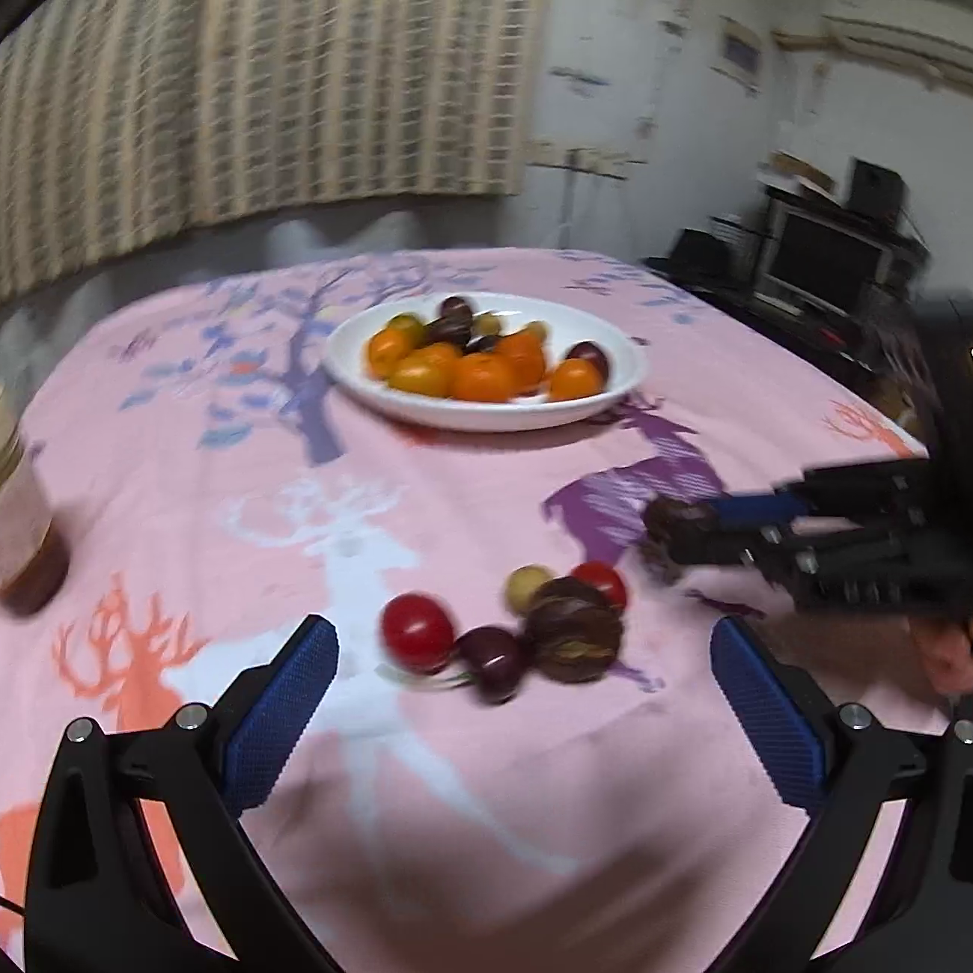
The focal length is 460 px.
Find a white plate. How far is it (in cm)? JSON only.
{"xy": [568, 325], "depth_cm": 42.9}
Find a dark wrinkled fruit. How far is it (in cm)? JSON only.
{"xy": [493, 656], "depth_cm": 15.6}
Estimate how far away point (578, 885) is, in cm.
11.0
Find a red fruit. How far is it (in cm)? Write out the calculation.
Position in the image: (415, 626)
Endpoints: (399, 595), (437, 671)
Apparent span = √((437 - 399)² + (671 - 595)²) = 85 px
True span ≈ 3.2 cm
Distance = focal length · true span / apparent span = 460 · 3.2 / 85 = 17.3 cm
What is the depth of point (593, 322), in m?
0.42
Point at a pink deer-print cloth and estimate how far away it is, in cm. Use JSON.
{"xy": [602, 825], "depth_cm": 12.8}
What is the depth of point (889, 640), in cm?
19.1
